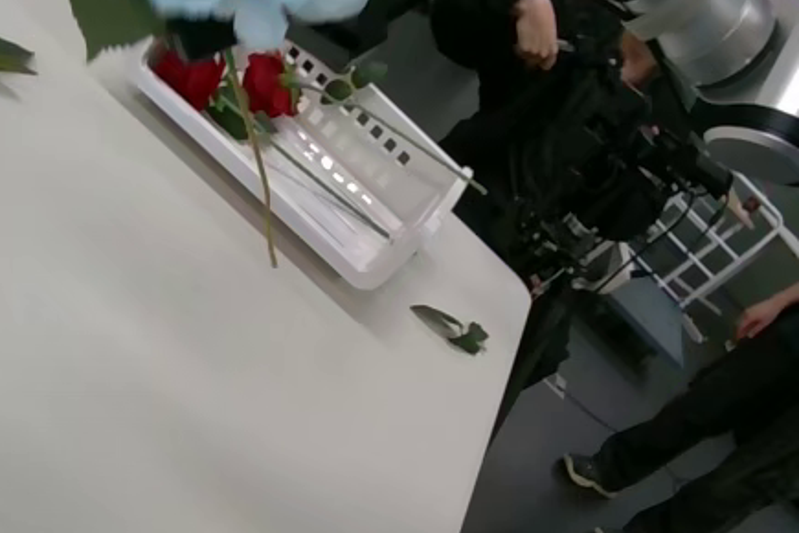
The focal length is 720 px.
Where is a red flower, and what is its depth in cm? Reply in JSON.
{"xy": [197, 85], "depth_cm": 76.2}
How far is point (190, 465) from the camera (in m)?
0.515
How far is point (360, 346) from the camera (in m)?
0.753
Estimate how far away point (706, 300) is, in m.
4.929
